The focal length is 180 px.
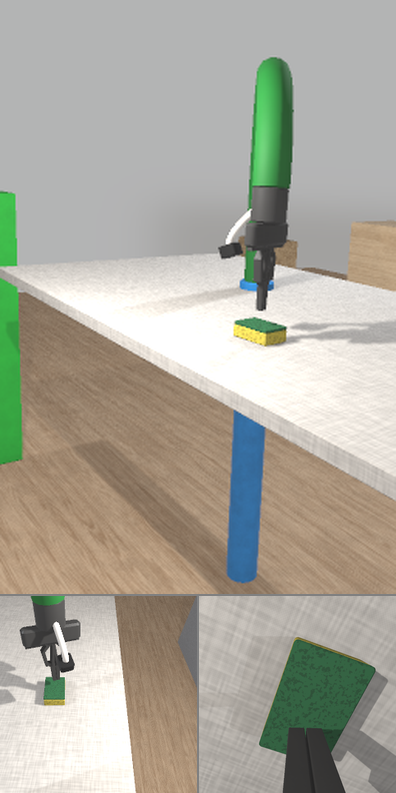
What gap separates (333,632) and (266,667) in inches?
2.30

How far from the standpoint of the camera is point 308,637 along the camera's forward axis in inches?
5.60

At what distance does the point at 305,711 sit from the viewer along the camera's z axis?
132 millimetres

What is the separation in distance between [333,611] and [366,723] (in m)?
0.100

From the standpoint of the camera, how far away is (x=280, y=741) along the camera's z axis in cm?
14.1

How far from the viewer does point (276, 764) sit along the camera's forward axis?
0.186 meters

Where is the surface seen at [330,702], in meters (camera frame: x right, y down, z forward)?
(0.022, 0.005, 0.129)

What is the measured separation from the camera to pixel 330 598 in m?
0.133

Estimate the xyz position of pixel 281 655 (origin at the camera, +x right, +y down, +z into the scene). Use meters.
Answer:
(-0.013, -0.031, 0.147)

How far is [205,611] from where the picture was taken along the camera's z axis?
0.134 m

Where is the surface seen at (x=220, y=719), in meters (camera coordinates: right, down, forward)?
(-0.072, 0.024, 0.167)

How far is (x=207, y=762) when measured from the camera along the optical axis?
0.185m

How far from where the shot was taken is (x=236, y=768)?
0.617ft

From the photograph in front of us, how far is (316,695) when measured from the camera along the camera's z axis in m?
0.127
